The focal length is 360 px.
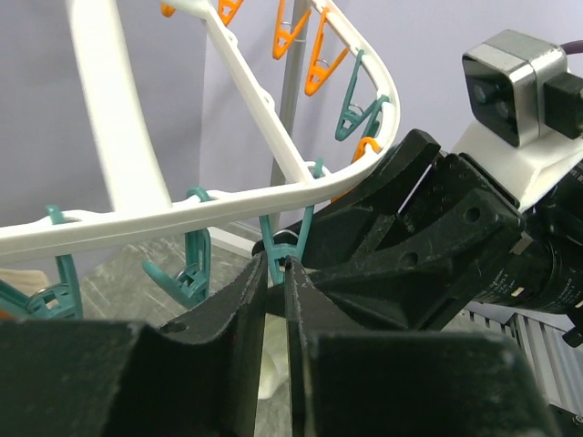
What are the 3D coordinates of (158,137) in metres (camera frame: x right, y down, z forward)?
(-0.233, -0.149, 0.631)

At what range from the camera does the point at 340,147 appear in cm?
65.3

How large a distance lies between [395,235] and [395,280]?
4.4cm

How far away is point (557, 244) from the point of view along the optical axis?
0.207 meters

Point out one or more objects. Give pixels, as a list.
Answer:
- teal clip (289,250)

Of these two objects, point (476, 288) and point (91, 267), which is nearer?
point (476, 288)

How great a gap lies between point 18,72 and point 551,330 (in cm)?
91.8

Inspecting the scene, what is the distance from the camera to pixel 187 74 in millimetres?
634

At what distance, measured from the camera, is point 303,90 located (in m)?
0.625

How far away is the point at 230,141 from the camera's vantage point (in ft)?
2.401

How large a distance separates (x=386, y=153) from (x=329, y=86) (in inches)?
17.09

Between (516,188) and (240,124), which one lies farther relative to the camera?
(240,124)

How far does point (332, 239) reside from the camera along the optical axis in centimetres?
21.3

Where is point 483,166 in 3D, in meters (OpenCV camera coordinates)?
(0.101, -0.029, 0.186)

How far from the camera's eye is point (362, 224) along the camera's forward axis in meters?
0.210

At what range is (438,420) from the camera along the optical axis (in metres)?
0.029

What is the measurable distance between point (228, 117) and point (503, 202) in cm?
62.3

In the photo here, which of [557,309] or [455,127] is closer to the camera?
[557,309]
